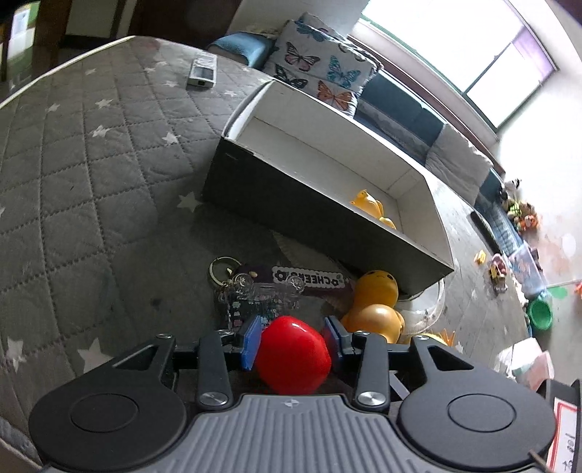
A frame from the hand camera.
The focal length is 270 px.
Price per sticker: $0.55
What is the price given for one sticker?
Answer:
$0.55
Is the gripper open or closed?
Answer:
Open
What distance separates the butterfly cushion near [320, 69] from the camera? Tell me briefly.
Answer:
I'd say 128.3 cm.
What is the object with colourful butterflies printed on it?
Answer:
It is a cushion on the sofa.
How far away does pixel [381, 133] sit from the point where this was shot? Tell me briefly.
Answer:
167.0 cm or so.
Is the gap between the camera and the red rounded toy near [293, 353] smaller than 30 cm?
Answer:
yep
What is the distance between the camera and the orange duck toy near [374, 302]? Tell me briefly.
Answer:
Roughly 21.7 cm from the viewpoint.
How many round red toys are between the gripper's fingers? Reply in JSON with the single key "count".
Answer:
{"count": 1}
